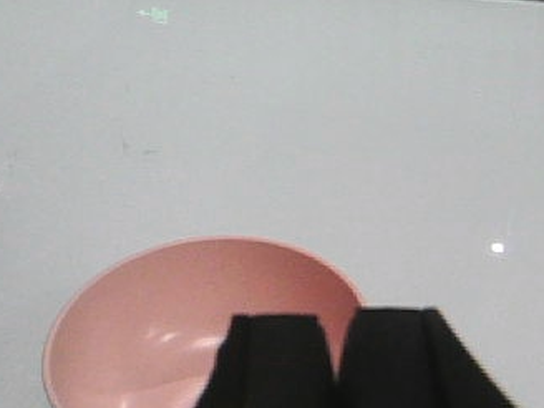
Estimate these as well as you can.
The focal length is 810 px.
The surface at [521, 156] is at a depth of 56.1 centimetres.
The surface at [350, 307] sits 36.0 centimetres from the camera.
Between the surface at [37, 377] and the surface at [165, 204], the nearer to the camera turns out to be the surface at [37, 377].
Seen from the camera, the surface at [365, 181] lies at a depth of 54.3 centimetres.
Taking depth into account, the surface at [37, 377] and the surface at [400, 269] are 20.0 centimetres apart.
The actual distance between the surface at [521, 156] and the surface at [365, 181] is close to 11.6 centimetres.
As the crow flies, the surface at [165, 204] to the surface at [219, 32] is 30.5 centimetres.
